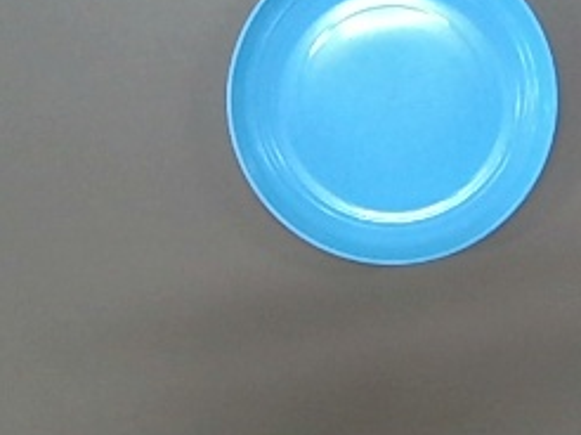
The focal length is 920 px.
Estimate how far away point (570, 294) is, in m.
0.585
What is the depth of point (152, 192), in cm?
57.7
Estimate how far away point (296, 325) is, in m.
0.586
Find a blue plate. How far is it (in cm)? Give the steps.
Location: (390, 88)
Edge pixels: (227, 99), (556, 99)
Apparent size = 556 - 227 = 329 px
Actual size ~ 19.6 cm
Depth = focal length * actual size / apparent size = 920 * 19.6 / 329 = 54.8 cm
